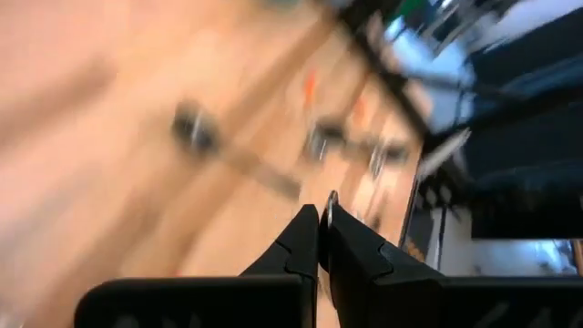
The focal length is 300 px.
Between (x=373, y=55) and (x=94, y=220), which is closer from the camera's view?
(x=94, y=220)

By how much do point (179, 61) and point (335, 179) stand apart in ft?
0.964

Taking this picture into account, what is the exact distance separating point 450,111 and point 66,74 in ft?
2.671

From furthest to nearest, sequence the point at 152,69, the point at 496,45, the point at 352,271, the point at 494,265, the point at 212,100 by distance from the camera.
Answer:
the point at 496,45, the point at 494,265, the point at 212,100, the point at 152,69, the point at 352,271

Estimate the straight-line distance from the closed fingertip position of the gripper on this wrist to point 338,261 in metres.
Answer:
0.028

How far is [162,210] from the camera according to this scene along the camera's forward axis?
307 mm

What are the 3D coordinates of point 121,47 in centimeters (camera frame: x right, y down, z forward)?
(-19.2, -13.2, 32.4)

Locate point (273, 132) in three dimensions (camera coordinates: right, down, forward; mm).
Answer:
(-31, -51, 438)

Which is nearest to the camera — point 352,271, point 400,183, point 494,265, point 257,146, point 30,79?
point 352,271

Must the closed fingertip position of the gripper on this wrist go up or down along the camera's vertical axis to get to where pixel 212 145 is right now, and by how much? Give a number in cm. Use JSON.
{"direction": "up", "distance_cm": 4.6}

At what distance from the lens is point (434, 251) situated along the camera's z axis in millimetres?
2380

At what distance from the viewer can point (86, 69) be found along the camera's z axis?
295mm

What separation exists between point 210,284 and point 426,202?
0.939 metres

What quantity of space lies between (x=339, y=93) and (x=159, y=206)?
39.9cm

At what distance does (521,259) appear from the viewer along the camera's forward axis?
139.72 inches

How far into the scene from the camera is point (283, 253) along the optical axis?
69 mm

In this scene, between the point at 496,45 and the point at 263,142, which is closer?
the point at 263,142

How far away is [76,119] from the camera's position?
0.279 m

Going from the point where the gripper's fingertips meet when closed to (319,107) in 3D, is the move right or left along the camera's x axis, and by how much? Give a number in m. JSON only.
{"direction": "right", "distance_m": 0.034}

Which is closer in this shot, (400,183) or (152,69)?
(152,69)

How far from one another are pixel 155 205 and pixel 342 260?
27.5cm

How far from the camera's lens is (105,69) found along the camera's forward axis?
1.007 feet

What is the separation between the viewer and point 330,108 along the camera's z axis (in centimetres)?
54.4

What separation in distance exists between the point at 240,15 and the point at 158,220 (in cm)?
33.5

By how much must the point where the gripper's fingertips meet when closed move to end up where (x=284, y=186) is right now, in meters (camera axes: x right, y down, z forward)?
(-0.024, 0.009, 0.314)

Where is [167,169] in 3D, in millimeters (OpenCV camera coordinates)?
(-139, 3, 322)

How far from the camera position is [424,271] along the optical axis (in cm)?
6.0
